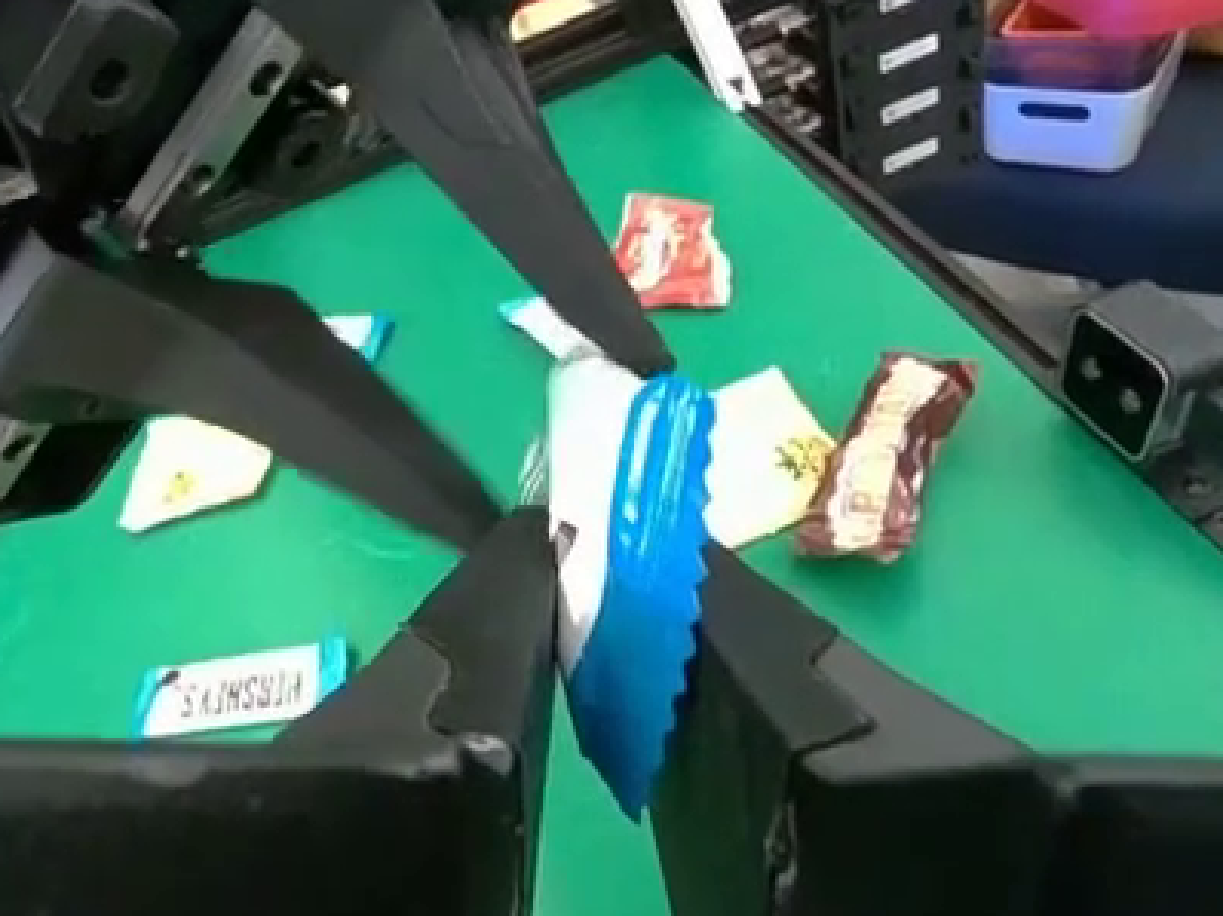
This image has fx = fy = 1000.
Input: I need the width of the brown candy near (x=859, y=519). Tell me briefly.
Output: The brown candy near (x=859, y=519) measures 30 mm across.
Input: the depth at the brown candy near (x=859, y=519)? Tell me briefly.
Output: The distance between the lens and the brown candy near (x=859, y=519) is 338 mm.
